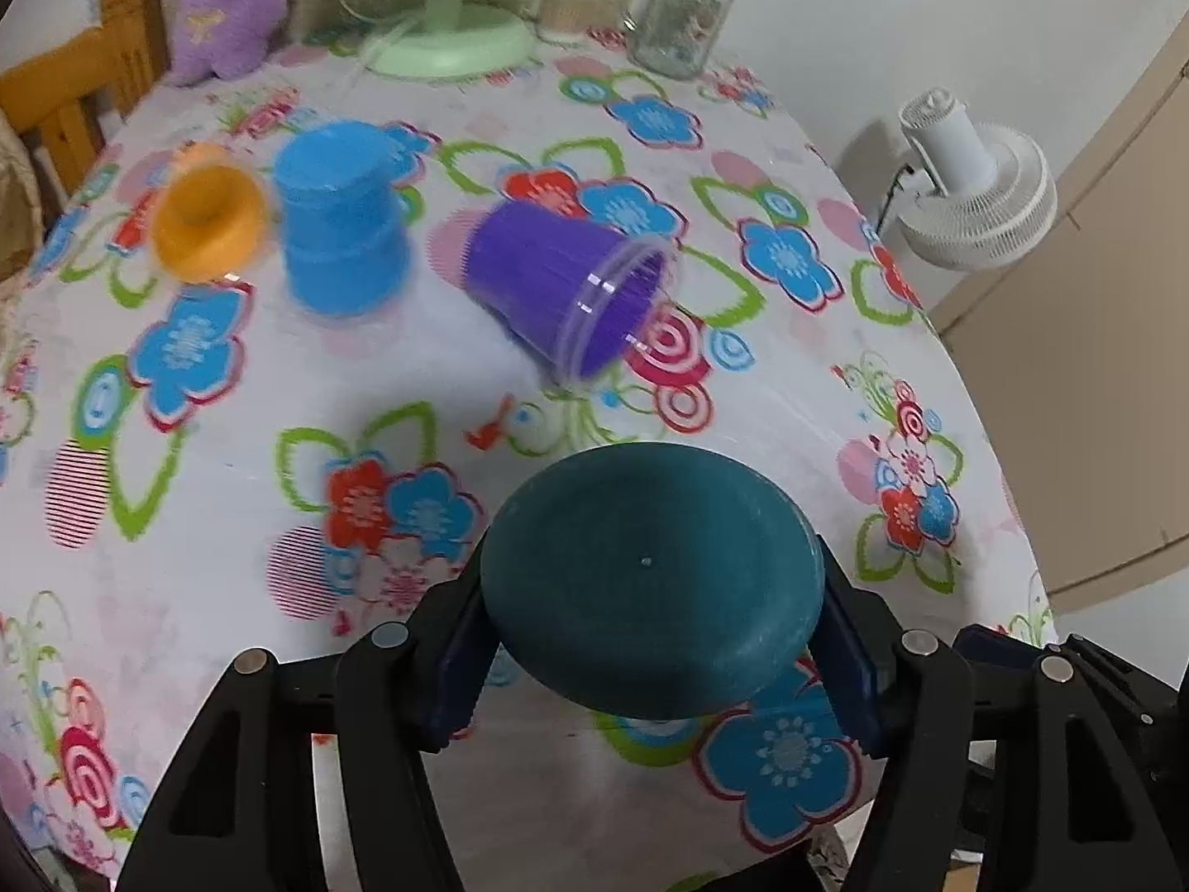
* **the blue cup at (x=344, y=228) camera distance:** 17.3 cm.
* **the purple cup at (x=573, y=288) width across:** 5.8 cm.
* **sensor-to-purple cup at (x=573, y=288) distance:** 18.2 cm.
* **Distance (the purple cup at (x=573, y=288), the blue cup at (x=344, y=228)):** 10.2 cm.
